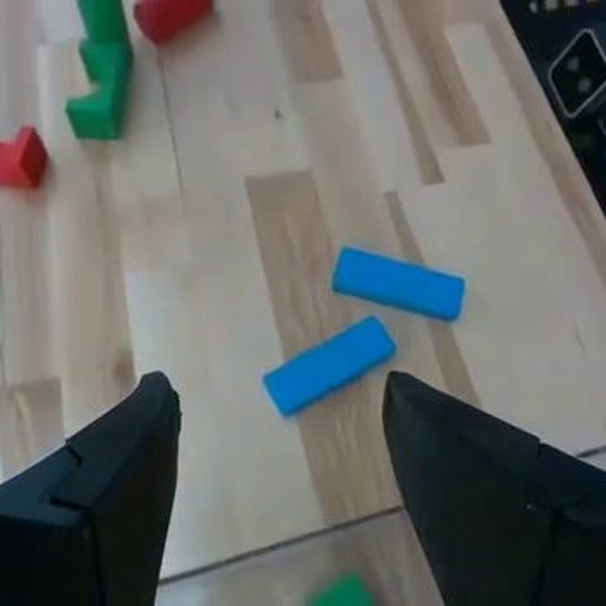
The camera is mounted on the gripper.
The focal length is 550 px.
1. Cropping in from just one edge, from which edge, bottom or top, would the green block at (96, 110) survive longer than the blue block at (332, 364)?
Bottom.
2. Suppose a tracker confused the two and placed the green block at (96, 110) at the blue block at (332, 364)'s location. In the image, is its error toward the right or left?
Right.
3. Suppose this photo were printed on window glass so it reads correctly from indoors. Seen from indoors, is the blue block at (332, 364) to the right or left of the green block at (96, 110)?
Right.
